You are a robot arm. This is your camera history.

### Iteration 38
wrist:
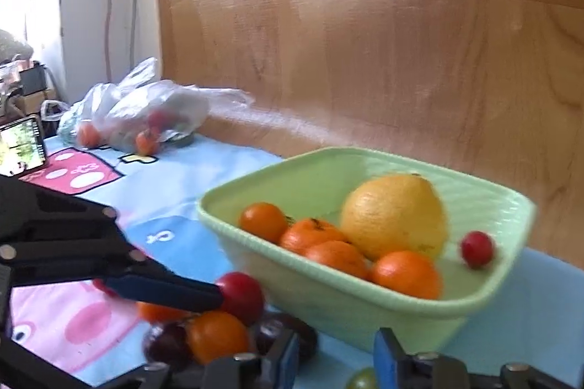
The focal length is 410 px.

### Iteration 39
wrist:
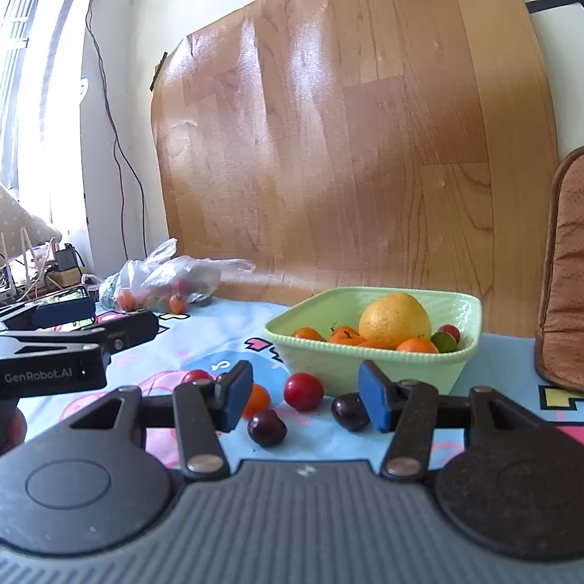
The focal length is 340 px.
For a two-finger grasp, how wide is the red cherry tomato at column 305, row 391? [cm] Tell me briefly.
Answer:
About 3.0cm across.
